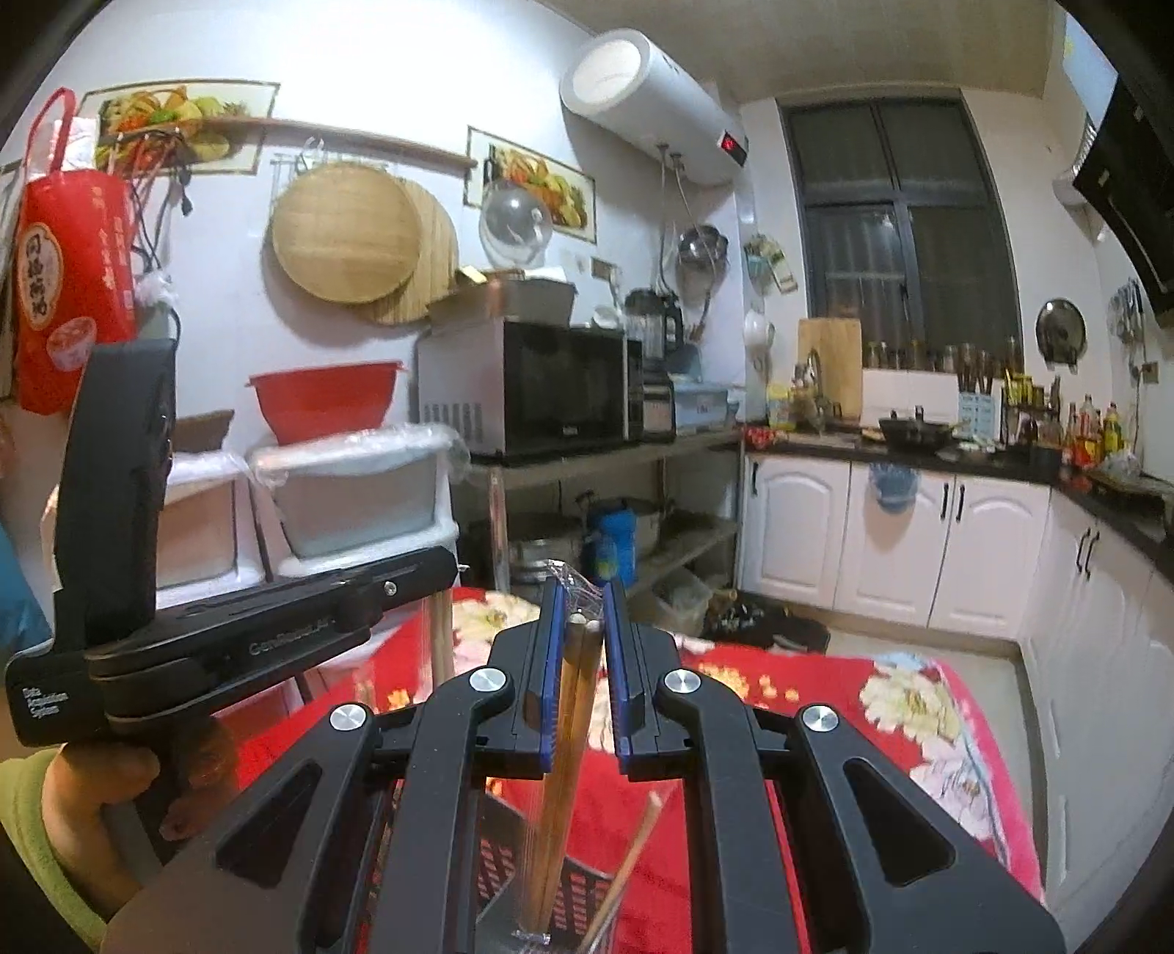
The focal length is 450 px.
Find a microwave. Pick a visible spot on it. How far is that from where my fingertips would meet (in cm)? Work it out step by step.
Where the fingertips would meet: pixel (586, 606), depth ≈ 12.9 cm
Microwave: pixel (523, 392), depth ≈ 85.2 cm
Forward = object depth − fingertip depth = 85.2 − 12.9 = 72.3 cm
Right of the fingertips ≈ -11.5 cm
Down from the fingertips ≈ -21.0 cm
Total distance = √(forward² + right² + down²) = √(72.3² + (-11.5)² + (-21.0)²) = 76.2 cm
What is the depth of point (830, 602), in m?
1.53
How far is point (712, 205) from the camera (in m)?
1.78
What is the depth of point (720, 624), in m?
1.48
